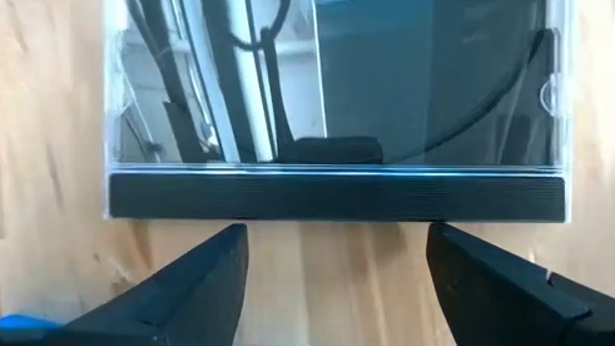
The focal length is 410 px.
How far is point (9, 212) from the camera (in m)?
0.121
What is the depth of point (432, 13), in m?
0.111
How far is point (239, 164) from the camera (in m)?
0.111
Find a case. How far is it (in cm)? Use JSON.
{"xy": [337, 73], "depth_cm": 11.2}
